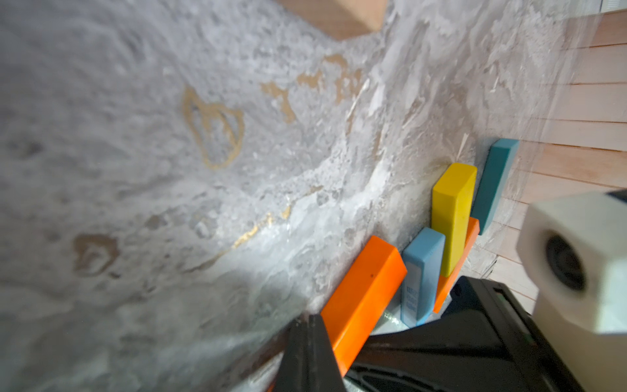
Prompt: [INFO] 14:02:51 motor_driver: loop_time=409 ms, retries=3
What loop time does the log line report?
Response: The log line reports a loop time of 409 ms.

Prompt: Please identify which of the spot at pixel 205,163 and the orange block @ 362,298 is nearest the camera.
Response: Between the spot at pixel 205,163 and the orange block @ 362,298, the one more in the foreground is the spot at pixel 205,163.

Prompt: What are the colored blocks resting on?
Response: The colored blocks are resting on a mottled gray surface with gold-brown markings.

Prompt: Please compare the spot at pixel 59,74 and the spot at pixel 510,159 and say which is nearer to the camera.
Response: Looking at the spot at pixel 59,74 and the spot at pixel 510,159, what sits nearer the lens is the spot at pixel 59,74.

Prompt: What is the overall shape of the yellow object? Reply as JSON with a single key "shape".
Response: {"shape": "rectangular block"}

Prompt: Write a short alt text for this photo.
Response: A close-up view from a robot gripper of colorful blocks on a marbled gray surface.

